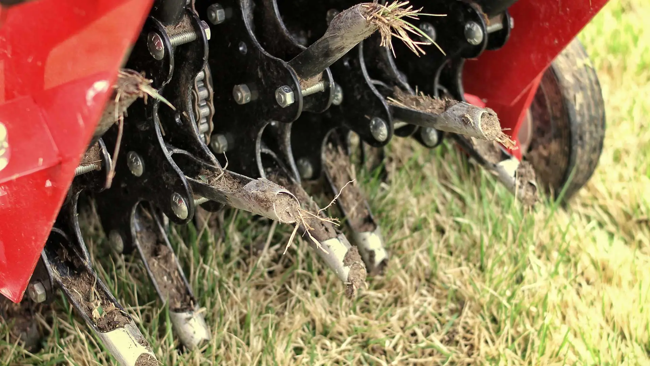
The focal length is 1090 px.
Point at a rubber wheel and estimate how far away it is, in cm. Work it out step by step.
Position in the image: (566, 124)
Edges: (556, 198), (575, 39)
Size in pixels = √((575 − 556)² + (198 − 39)²) = 160 px
Actual size ≈ 16.8 cm
Depth = focal length × actual size ÷ size in pixels = 1090 × 16.8 ÷ 160 = 114.5 cm
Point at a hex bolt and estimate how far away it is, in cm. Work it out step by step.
Position in the image: (173, 40)
Edges: (148, 47), (209, 28)
Size in pixels = √((209 − 148)² + (47 − 28)²) = 64 px
Actual size ≈ 4.8 cm
Depth = focal length × actual size ÷ size in pixels = 1090 × 4.8 ÷ 64 = 81.8 cm
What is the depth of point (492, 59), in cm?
109.3
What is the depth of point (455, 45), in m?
1.011
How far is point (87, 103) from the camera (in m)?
0.706
